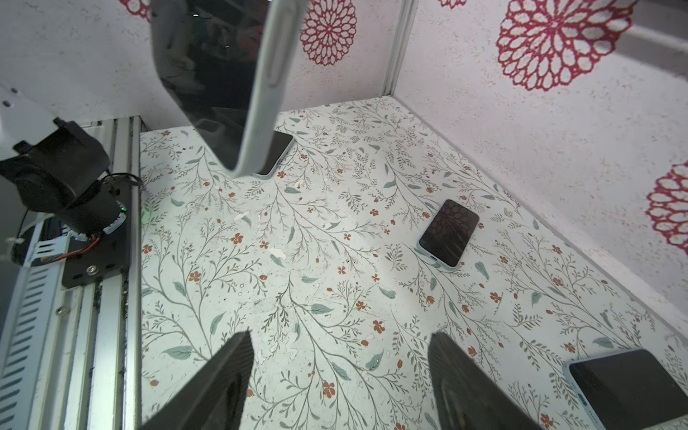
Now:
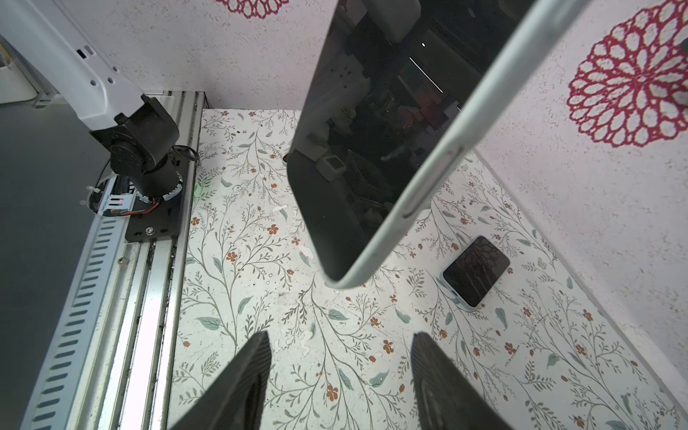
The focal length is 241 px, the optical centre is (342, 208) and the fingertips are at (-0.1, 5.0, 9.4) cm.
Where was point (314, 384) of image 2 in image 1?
[308, 386]
